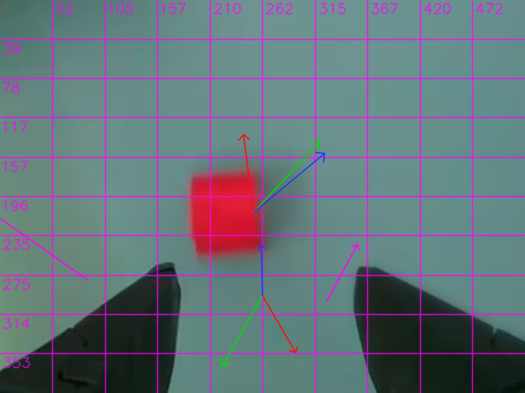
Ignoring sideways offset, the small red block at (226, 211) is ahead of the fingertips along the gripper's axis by 3.7 in.
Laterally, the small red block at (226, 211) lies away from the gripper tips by 0.4 in to the left.
